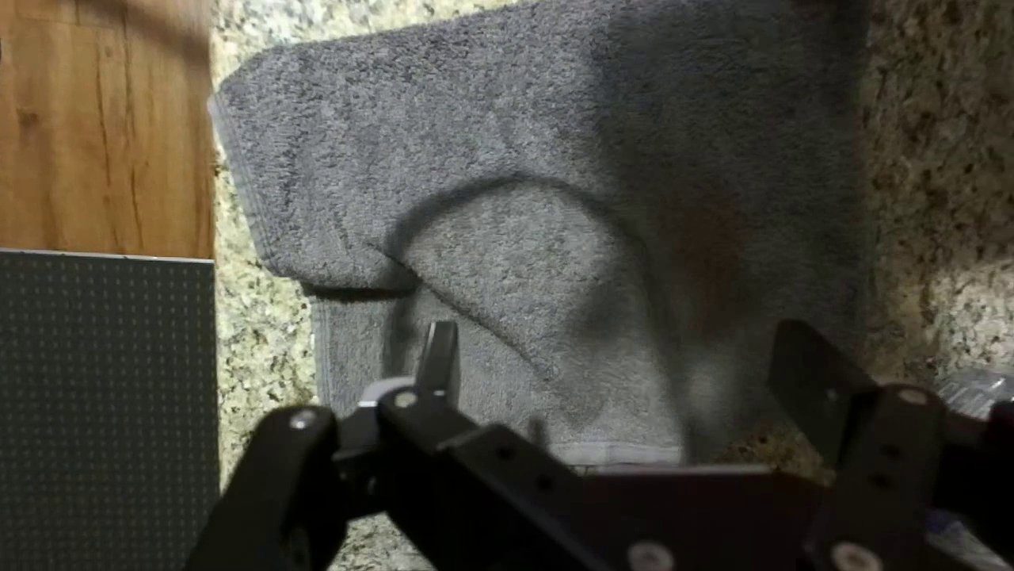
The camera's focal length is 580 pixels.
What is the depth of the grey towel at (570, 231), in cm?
37.1
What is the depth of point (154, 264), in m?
1.168
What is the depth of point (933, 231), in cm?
42.3
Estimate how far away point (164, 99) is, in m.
1.132
